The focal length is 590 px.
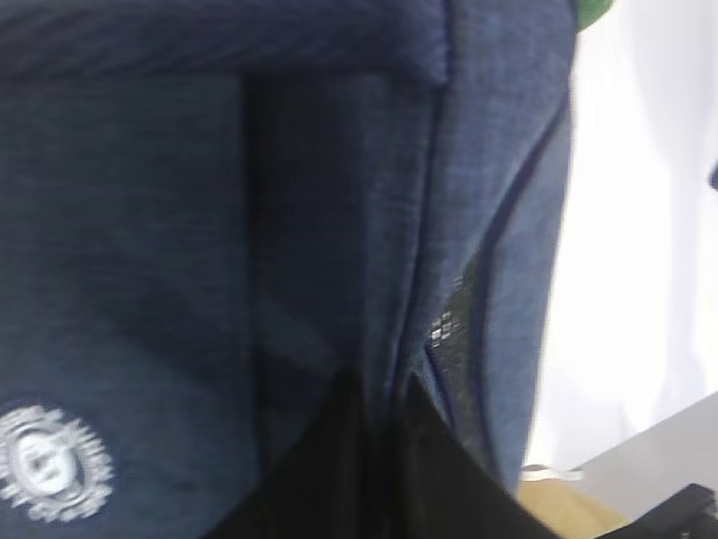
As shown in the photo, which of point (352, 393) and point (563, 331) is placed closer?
point (352, 393)

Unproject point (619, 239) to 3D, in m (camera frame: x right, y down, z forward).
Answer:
(0.215, -0.025, 0.491)

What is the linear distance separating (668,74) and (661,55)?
0.020m

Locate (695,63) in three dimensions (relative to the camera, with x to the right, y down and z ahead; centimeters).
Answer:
(29.6, -18.1, 52.2)

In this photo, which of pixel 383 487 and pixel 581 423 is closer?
pixel 383 487

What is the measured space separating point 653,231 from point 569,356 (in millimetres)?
142

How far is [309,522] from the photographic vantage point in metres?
0.070

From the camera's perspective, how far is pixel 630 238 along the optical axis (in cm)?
50.0

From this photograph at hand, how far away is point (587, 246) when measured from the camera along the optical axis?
0.468 metres

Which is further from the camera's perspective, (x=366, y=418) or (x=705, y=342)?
(x=705, y=342)

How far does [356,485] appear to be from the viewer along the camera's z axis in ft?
0.267

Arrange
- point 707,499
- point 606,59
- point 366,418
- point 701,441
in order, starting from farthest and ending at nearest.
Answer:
point 701,441 > point 707,499 > point 606,59 > point 366,418

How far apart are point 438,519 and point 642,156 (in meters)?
0.495

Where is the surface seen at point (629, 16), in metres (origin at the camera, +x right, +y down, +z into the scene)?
(0.208, -0.195, 0.456)

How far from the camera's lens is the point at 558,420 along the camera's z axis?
1.585 feet

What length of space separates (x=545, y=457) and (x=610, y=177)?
0.229 metres

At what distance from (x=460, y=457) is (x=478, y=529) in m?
0.017

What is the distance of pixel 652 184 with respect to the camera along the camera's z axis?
508 millimetres

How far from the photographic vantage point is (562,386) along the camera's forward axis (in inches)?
18.82

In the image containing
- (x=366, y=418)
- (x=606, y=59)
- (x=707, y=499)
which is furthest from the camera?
(x=707, y=499)

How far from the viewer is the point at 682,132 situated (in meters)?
0.523

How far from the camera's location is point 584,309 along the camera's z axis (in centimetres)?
47.8

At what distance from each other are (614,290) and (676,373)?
155mm
